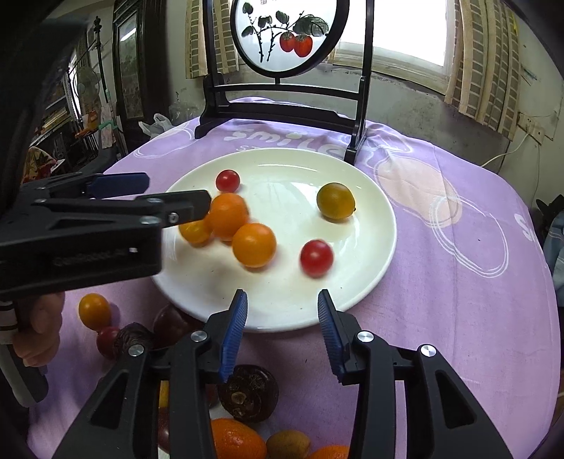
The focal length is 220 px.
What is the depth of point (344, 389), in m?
0.127
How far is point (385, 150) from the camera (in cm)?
35.1
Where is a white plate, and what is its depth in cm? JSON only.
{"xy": [282, 311], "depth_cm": 15.9}
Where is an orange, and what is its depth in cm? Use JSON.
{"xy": [228, 215], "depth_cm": 18.8}
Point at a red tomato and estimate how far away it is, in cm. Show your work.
Position in the image: (316, 257)
Opposite edges: (307, 276), (325, 241)
Size in the image = sqrt((325 - 307)**2 + (276 - 241)**2) = 39 px
Physical size ~ 3.2 cm
Depth = focal length * physical size / size in the image = 220 * 3.2 / 39 = 18.1 cm
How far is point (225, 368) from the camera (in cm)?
6.9
